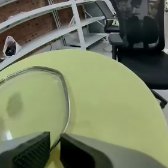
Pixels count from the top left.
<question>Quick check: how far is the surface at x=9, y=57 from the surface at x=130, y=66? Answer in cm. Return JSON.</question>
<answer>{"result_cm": 136.3}</answer>
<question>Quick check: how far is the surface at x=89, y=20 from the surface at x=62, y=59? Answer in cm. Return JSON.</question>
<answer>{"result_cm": 198.4}</answer>
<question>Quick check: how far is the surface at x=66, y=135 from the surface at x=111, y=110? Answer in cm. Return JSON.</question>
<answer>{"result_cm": 7.7}</answer>
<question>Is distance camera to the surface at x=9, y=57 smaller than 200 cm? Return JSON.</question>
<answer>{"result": true}</answer>
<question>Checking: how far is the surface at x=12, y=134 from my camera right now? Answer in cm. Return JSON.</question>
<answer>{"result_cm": 10.6}</answer>
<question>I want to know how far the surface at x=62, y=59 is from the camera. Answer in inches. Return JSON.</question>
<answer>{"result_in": 10.8}</answer>
